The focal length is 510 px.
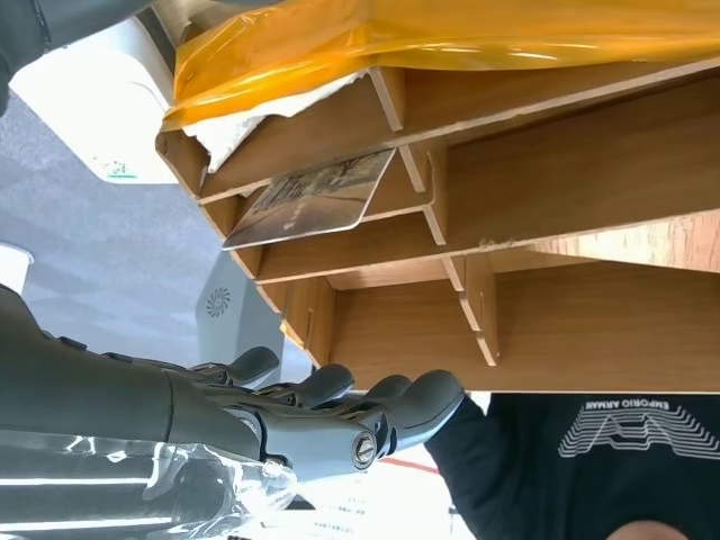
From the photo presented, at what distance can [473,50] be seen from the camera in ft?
0.490

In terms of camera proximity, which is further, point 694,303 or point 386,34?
point 694,303

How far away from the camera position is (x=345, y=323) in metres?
0.308

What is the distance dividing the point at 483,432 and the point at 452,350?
1.806ft

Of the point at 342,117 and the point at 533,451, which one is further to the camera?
the point at 533,451

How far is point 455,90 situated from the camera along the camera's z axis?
0.556ft

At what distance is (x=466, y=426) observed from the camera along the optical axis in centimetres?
76.8

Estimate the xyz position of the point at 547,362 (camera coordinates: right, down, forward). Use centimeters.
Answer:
(8.7, 4.3, 24.4)

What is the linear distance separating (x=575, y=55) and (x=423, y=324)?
16.7cm

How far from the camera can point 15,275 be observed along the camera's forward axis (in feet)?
8.403

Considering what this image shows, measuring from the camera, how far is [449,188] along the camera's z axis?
8.45 inches

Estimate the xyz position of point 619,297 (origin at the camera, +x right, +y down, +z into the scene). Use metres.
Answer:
(0.118, 0.013, 0.241)

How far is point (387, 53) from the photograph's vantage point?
0.518 ft

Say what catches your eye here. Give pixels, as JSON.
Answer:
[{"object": "key card", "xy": [308, 199]}]

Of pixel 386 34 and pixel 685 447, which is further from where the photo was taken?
pixel 685 447

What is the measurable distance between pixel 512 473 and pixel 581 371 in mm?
601

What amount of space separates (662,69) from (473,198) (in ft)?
0.261

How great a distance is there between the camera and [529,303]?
25.9cm
